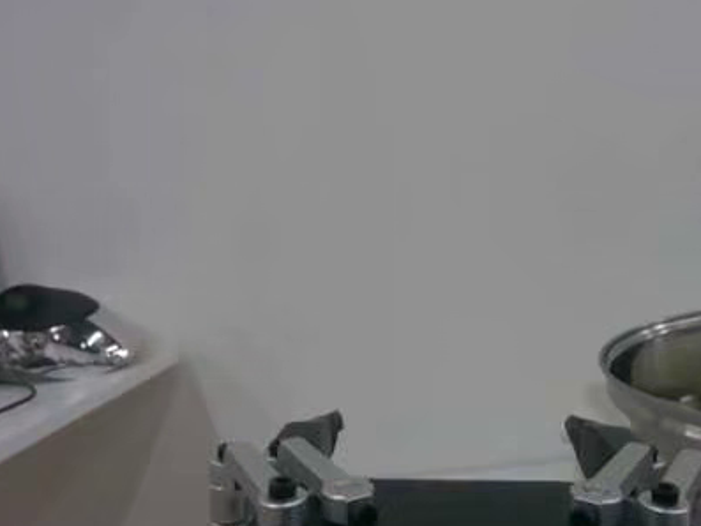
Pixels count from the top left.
Query: In the actual world, the spot at <131, 313> is how far from the spot at <412, 308>?
Result: 0.368 meters
Query: Tell me how far into the scene the spot at <361, 217> sits, measured from the camera.
Result: 0.725 meters
Query: Find the depth of the spot at <4, 447>.
Result: 0.518 meters
Query: Say whether the spot at <334, 117> is located less than 0.36 meters from the camera that shot this.
Result: no
